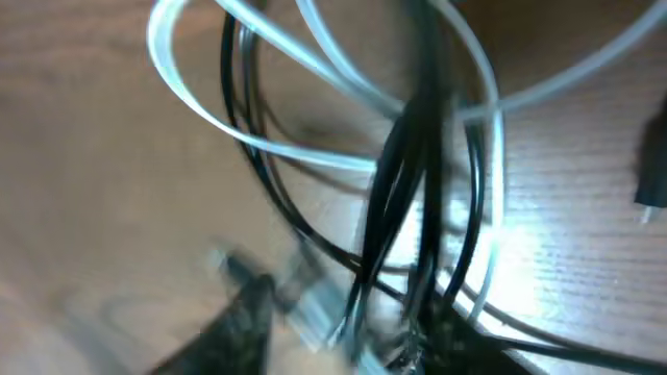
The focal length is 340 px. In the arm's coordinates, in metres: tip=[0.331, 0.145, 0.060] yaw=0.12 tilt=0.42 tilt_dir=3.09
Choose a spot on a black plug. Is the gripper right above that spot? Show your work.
Black plug: pixel (651, 167)
Going straight down, the gripper lands at: (394, 212)
Error right in the picture ≈ 0.085 m
Error up in the picture ≈ 0.032 m
Picture right, in the arm's axes = (cos(yaw), sin(yaw)) = (cos(0.12), sin(0.12)) = (0.993, 0.120)
Picture up, in the arm's axes = (-sin(yaw), cos(yaw)) = (-0.120, 0.993)
Move = error right × picture right + error up × picture up = 0.085 × (0.993, 0.120) + 0.032 × (-0.120, 0.993) = (0.081, 0.042) m
New position = tip + move = (0.331, 0.145) + (0.081, 0.042) = (0.412, 0.187) m
Length of the move = √(0.081² + 0.042²) = 0.091 m
Lined up (within 0.02 m)? 0.091 ≥ 0.02, so no
